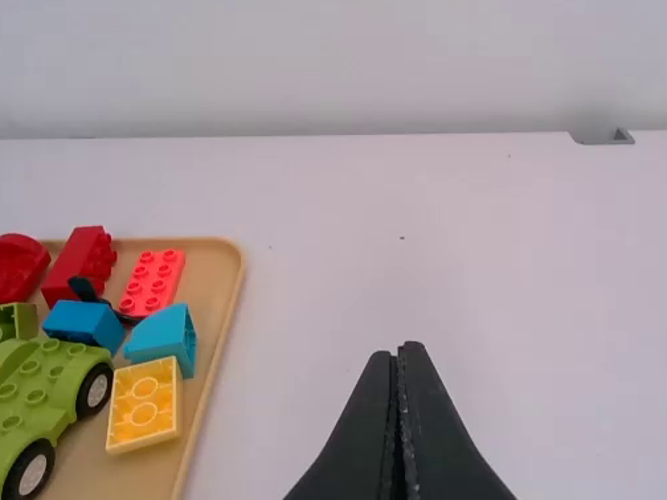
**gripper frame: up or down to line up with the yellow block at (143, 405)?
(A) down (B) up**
A

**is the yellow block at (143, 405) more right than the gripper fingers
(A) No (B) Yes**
A

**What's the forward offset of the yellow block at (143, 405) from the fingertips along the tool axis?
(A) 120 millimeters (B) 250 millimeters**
A

